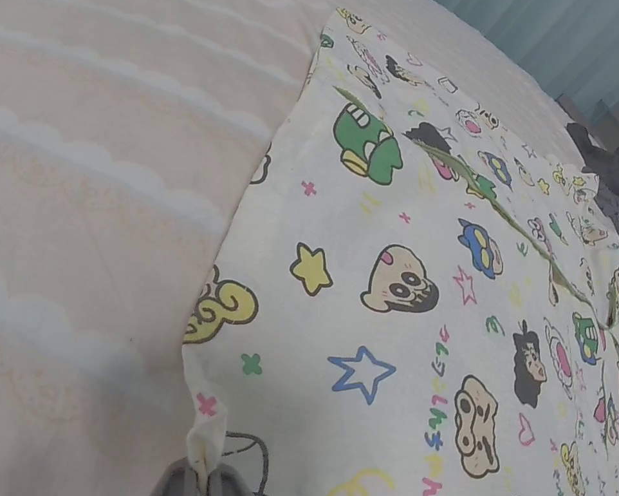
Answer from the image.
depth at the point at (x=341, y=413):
11.3 cm
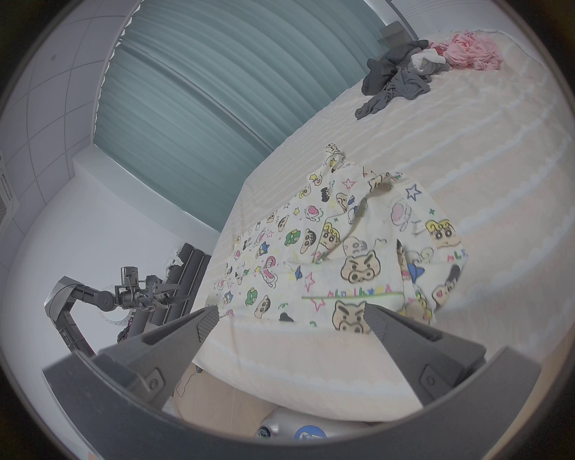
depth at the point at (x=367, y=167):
29.9 cm
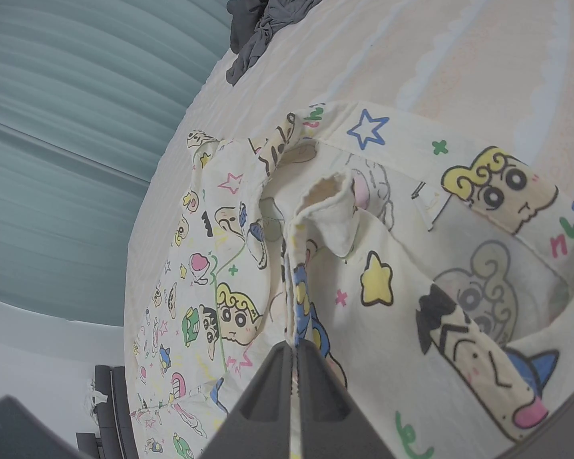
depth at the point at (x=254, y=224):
12.7 cm
